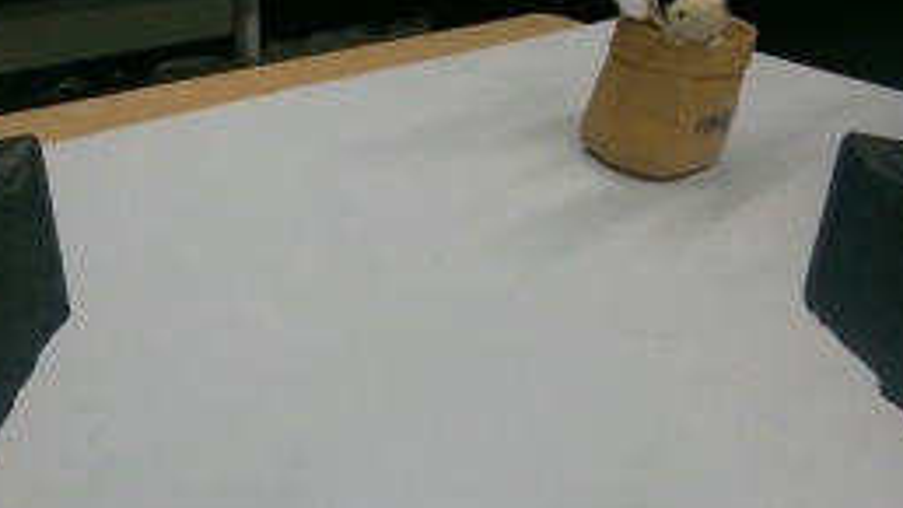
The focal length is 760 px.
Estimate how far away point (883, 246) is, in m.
0.077
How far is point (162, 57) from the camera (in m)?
2.252
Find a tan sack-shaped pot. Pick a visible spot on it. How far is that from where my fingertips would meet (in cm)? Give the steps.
Where the fingertips would meet: pixel (449, 202), depth ≈ 11.2 cm
Tan sack-shaped pot: pixel (663, 106), depth ≈ 39.5 cm
Forward = object depth - fingertip depth = 39.5 - 11.2 = 28.3 cm
Right of the fingertips ≈ 13.6 cm
Down from the fingertips ≈ -4.5 cm
Total distance = √(forward² + right² + down²) = √(28.3² + 13.6² + (-4.5)²) = 31.7 cm
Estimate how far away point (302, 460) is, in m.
0.227
